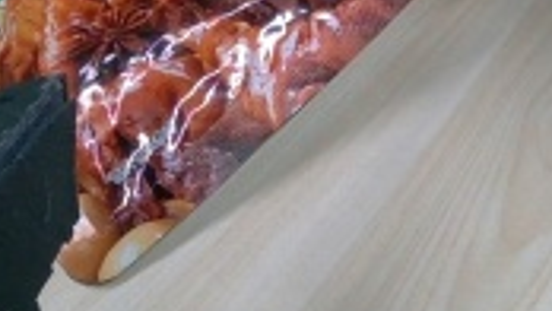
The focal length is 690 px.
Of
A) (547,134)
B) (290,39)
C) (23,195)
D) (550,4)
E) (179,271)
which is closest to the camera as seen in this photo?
(23,195)

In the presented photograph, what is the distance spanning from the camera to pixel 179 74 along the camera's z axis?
205 millimetres

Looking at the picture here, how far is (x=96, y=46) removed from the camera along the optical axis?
21.0 centimetres

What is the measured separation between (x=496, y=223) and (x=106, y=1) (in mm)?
142

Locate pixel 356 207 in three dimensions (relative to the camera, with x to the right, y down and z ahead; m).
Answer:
(0.024, 0.015, 0.211)

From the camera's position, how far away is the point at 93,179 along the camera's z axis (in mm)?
195

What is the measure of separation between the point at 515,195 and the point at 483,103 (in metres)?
0.039

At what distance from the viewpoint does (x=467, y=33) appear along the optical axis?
267 mm

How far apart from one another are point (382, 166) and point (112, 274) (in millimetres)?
89

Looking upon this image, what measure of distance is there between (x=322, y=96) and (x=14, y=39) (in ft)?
0.336

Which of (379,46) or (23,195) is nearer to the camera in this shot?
(23,195)

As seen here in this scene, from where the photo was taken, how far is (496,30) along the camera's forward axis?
27.1 centimetres

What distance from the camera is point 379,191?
0.216 metres

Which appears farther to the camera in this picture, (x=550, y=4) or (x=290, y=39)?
(x=550, y=4)

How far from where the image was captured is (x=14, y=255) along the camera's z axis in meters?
0.079

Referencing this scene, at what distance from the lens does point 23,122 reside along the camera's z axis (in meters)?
0.084

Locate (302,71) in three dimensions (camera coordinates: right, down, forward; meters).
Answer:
(0.008, -0.026, 0.209)
